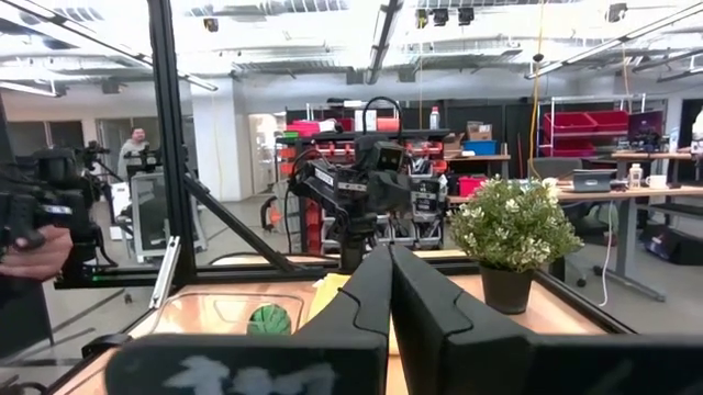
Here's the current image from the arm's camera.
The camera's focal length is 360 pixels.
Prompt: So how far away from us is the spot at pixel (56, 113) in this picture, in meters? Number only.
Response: 4.3

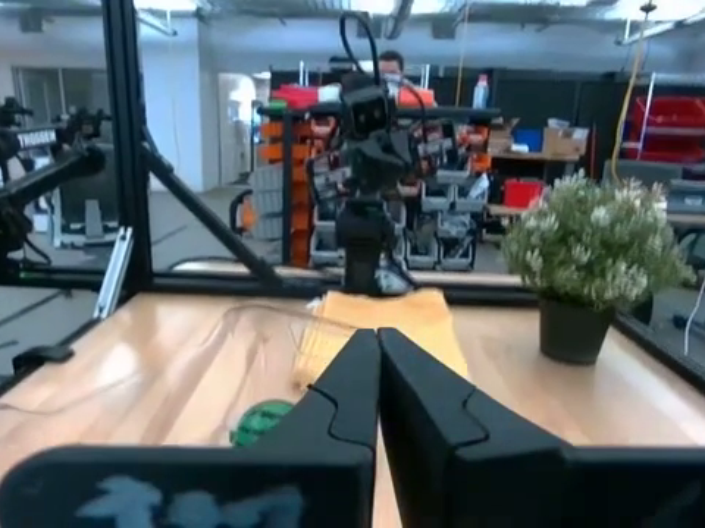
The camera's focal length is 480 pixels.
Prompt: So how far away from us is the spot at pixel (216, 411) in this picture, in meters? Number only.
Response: 0.4

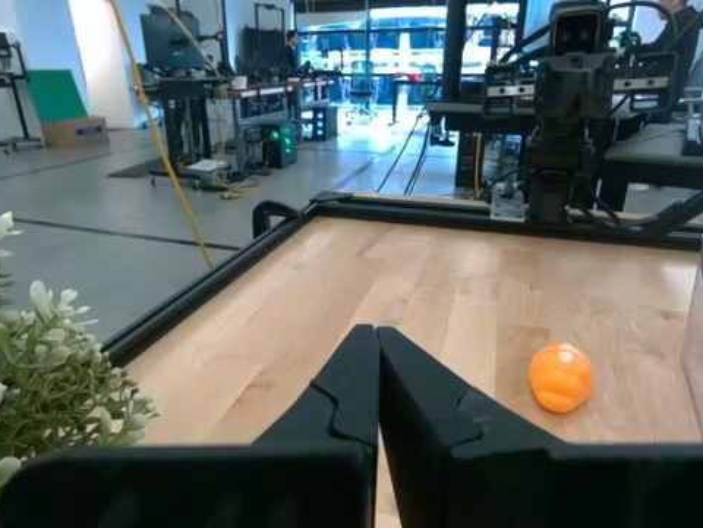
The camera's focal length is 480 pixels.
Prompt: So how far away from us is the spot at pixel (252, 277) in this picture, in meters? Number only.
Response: 0.6

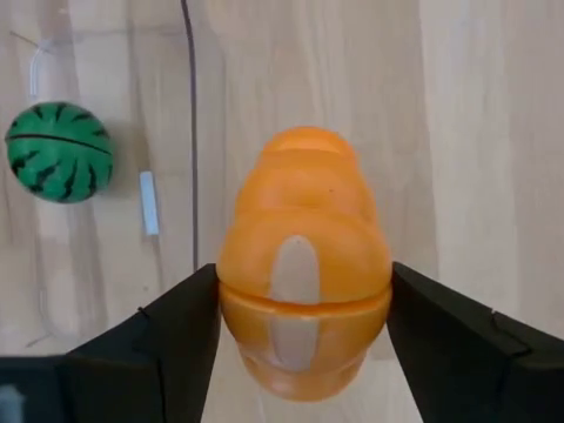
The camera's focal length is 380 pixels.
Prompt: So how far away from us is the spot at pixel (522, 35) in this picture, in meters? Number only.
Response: 0.2

